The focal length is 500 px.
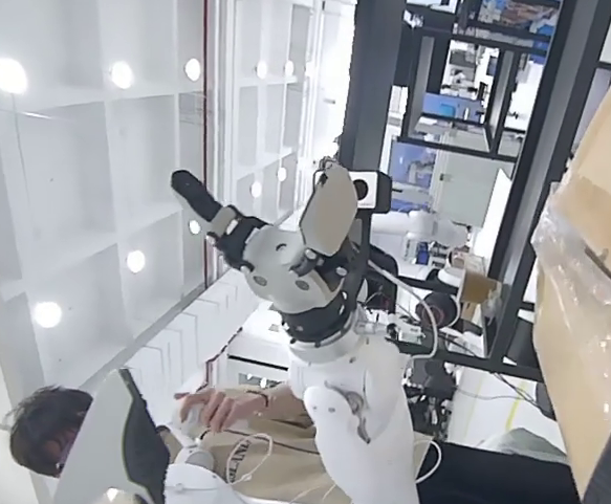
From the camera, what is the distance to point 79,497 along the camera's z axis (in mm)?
86

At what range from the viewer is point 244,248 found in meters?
0.406

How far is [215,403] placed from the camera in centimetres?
115.6

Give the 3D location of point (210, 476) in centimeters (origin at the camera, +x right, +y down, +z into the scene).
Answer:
(-12.6, 29.6, 66.4)

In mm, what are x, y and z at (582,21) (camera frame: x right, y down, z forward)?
(431, -367, 768)

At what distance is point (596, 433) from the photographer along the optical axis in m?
0.240

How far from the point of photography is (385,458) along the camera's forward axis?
513 mm

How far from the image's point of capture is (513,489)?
93.4 cm

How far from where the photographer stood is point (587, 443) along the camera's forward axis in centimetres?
24.8

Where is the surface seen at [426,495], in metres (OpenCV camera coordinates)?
(0.238, 0.510, 0.975)

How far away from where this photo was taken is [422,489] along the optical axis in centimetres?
98.1

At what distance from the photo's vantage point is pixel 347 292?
0.416 metres
